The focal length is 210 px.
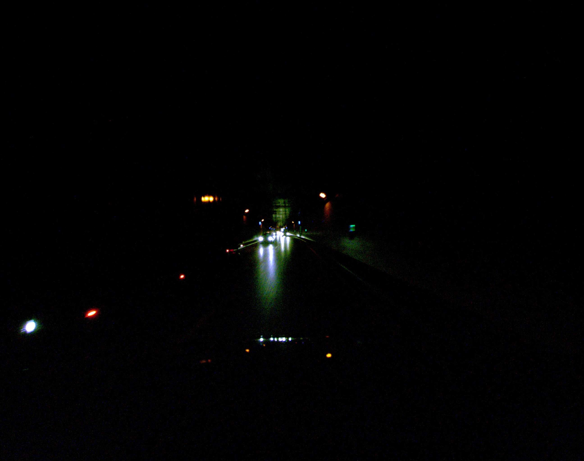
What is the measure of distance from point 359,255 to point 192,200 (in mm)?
6712

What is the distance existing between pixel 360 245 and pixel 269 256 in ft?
22.3

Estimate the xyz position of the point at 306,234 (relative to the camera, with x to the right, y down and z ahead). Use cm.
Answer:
(227, 38, 3535)

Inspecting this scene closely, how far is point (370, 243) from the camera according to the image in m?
7.30

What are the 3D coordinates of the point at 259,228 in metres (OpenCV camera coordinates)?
(-7.00, -0.98, 42.77)

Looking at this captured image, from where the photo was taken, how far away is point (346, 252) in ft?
35.2

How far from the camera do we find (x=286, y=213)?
117 feet

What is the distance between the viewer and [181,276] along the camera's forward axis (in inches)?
159

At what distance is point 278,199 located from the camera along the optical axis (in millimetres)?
19241

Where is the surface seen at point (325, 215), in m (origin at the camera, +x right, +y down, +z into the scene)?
(2.74, -1.44, 17.57)

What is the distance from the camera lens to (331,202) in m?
14.7

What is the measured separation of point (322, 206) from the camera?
18.9m

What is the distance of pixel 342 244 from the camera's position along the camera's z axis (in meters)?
11.6

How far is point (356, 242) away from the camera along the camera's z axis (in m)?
9.05
